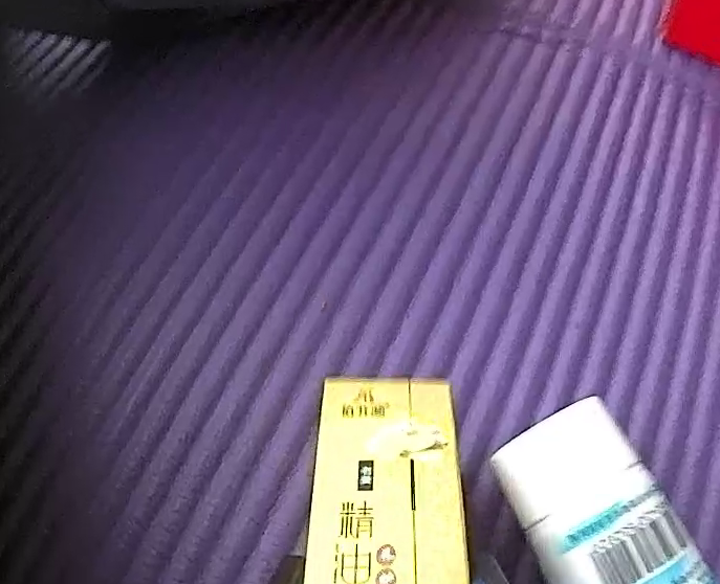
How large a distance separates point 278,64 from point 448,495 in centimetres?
19.8

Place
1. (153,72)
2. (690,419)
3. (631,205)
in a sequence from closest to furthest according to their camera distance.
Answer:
(690,419) < (631,205) < (153,72)

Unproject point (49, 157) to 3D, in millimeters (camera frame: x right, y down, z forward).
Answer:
(-109, -50, 261)

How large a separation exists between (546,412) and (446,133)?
0.11 meters

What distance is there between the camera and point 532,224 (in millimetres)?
251

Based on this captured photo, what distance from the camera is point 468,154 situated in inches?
10.53

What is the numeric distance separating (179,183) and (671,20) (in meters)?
0.21

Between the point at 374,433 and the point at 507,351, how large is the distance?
0.08m

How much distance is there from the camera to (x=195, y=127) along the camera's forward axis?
0.27 meters

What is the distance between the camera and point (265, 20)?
305 mm

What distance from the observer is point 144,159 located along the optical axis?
0.853ft

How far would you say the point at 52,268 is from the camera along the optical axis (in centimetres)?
23.5

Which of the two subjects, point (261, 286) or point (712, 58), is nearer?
point (261, 286)

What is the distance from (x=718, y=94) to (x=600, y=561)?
8.66 inches

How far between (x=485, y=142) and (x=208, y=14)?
0.383 ft

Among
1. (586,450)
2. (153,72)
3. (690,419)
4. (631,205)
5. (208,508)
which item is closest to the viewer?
(586,450)

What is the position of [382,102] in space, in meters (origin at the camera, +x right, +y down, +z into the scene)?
(0.008, -0.069, 0.279)

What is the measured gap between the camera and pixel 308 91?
0.922 feet

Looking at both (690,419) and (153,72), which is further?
(153,72)

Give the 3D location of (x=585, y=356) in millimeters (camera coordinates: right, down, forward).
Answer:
(66, 18, 225)

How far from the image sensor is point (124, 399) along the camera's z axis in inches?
8.31

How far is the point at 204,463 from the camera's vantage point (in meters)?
0.20

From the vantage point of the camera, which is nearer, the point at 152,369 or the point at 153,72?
the point at 152,369
